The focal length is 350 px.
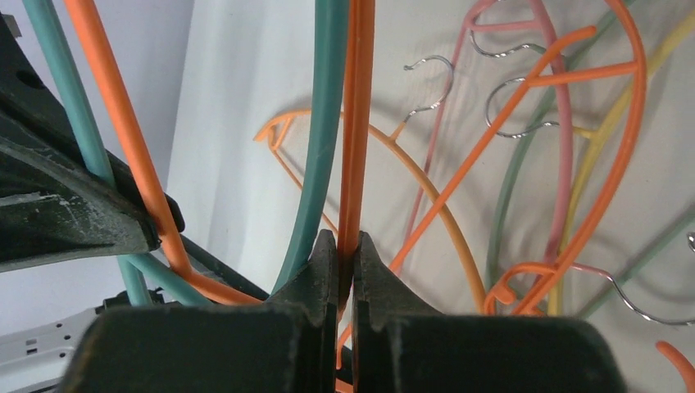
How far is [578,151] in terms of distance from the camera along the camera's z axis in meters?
0.244

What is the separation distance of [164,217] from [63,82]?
1.99 inches

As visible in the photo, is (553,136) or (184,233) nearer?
(553,136)

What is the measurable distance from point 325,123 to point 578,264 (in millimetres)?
226

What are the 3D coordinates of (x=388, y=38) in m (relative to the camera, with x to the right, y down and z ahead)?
(0.038, -0.161, 0.358)

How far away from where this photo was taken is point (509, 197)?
27.5 centimetres

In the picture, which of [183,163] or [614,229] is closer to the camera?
[614,229]

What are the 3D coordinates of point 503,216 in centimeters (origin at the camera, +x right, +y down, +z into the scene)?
(12.0, 1.6, 27.7)

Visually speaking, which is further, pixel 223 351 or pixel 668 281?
pixel 668 281

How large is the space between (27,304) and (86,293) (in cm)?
8.5

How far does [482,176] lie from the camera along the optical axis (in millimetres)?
290

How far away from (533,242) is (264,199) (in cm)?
33.6

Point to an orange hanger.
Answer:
[356,123]

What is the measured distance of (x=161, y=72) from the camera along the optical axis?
69.0 centimetres

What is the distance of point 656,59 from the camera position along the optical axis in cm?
21.6

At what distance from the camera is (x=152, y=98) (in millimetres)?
689

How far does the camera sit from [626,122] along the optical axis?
209mm

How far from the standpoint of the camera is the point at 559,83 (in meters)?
0.240
